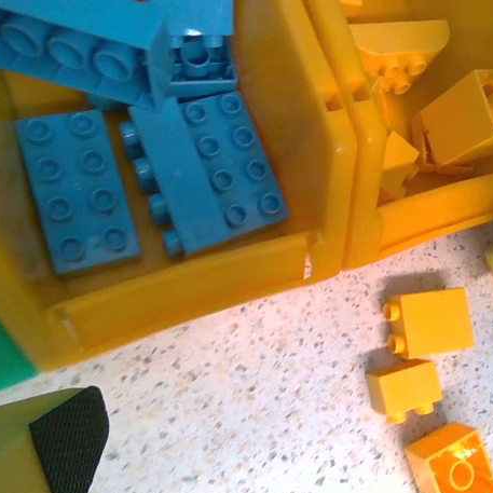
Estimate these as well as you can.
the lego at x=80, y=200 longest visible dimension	2.5 inches
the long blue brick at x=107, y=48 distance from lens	5.6 inches
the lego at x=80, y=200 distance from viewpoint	6.4 inches
